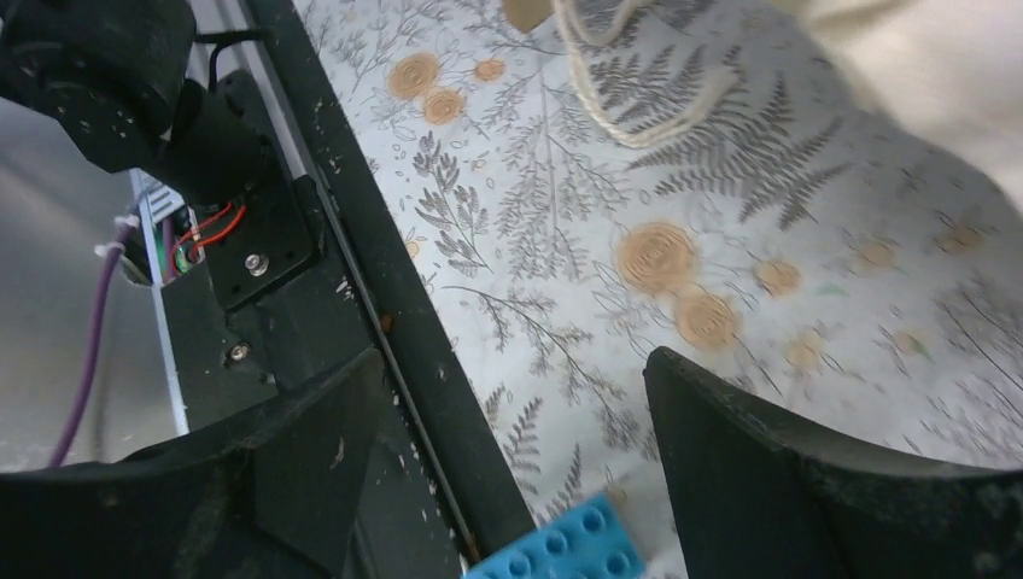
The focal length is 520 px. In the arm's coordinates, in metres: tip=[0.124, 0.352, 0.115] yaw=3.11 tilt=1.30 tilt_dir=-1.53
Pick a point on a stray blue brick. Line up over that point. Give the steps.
Stray blue brick: at (580, 548)
Spot straight below the gripper: (578, 424)
Gap right in the image ≈ 0.006 m
Gap up in the image ≈ -0.051 m
Image right, in the arm's axes = (cos(yaw), sin(yaw)) = (cos(3.11), sin(3.11)) = (-1.000, 0.032)
Image up, in the arm's axes = (-sin(yaw), cos(yaw)) = (-0.032, -1.000)
Move = gap right × image right + gap up × image up = 0.006 × (-1.000, 0.032) + (-0.051) × (-0.032, -1.000) = (-0.004, 0.051) m
Goal = tip + move = (0.124, 0.352) + (-0.004, 0.051) = (0.120, 0.403) m
Length of the move = √((-0.004)² + 0.051²) = 0.051 m
Lined up before moving (within 0.02 m)? 0.051 ≥ 0.02, so no
